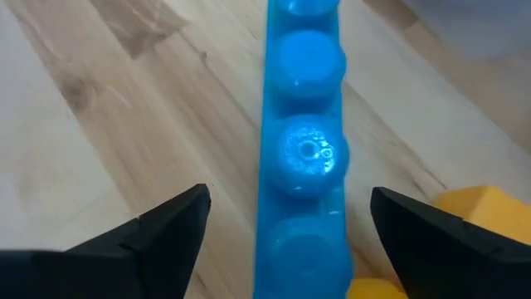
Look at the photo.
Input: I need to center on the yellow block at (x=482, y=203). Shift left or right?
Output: Right
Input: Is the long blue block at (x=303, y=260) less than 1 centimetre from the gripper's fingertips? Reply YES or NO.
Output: NO
